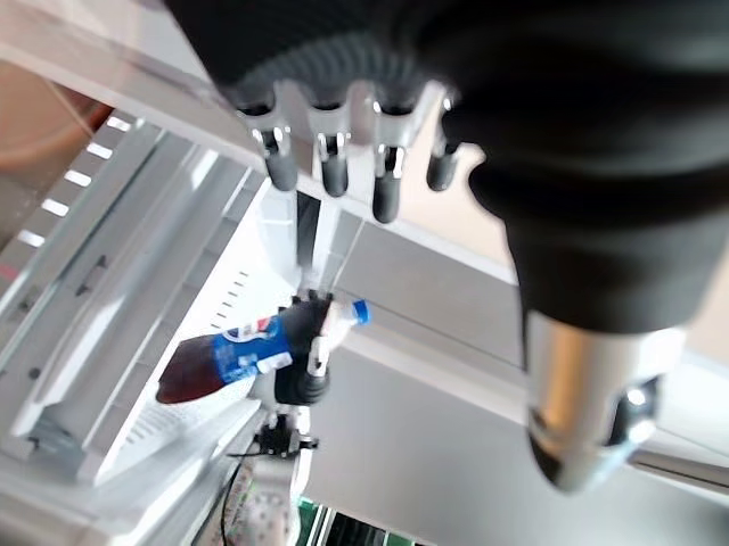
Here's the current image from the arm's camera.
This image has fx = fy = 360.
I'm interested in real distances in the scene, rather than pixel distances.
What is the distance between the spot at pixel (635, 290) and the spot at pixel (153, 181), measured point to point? I get 42.1 centimetres.
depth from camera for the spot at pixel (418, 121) The camera is 13.9 centimetres from the spot at pixel (418, 121).
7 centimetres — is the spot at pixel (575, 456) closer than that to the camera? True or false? false
